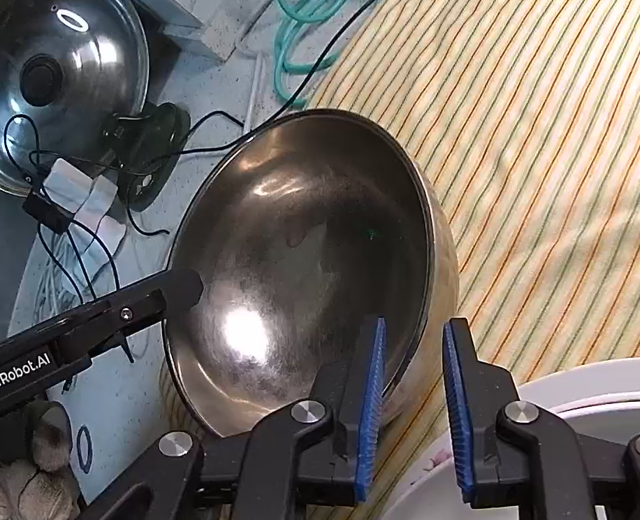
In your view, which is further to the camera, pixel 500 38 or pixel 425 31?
pixel 425 31

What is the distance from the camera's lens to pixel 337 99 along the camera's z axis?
10.49 inches

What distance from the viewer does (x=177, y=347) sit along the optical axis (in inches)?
7.80

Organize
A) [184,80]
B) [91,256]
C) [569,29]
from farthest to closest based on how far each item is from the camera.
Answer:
[184,80] → [91,256] → [569,29]

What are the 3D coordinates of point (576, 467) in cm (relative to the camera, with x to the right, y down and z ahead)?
(4.1, 3.7, 5.7)

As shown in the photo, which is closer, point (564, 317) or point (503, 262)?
point (564, 317)

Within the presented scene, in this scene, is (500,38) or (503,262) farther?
(500,38)

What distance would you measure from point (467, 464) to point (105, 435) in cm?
46.9

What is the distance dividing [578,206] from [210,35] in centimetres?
42.1

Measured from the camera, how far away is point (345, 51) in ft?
0.891

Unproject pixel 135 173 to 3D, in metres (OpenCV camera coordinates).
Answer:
(-0.220, -0.094, 0.468)

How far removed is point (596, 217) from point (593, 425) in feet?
0.301

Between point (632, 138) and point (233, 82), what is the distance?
15.16 inches

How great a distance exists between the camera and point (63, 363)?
0.134 m

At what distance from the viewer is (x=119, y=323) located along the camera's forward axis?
6.37 inches

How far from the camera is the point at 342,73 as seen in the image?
27.0 centimetres

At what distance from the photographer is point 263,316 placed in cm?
20.8

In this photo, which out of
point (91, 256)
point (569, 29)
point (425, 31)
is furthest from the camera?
point (91, 256)

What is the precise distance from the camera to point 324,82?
0.276m

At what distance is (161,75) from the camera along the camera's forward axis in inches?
21.83

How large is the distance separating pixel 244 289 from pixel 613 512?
0.603 ft

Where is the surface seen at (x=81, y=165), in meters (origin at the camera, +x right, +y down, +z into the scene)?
(-0.306, -0.108, 0.475)

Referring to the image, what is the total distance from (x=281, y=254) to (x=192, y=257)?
4.5 centimetres
